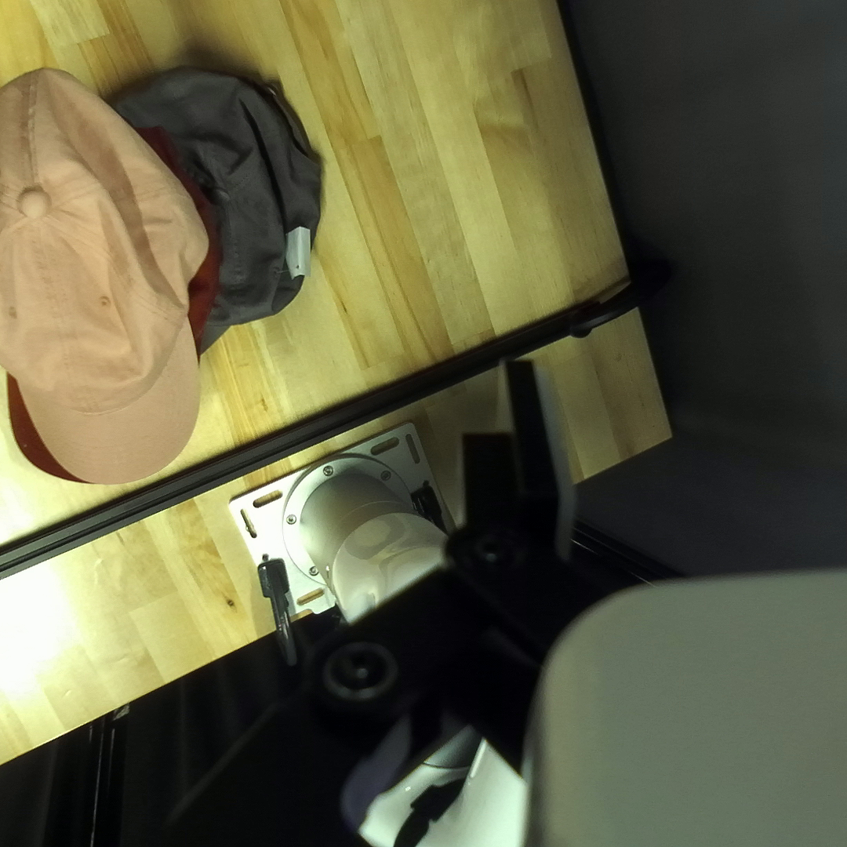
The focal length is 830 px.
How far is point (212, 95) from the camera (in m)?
0.61
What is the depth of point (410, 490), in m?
0.78
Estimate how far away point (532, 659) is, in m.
0.09
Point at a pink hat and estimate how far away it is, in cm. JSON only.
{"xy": [67, 222], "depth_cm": 52.2}
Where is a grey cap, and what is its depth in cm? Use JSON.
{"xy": [224, 116], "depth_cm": 61.3}
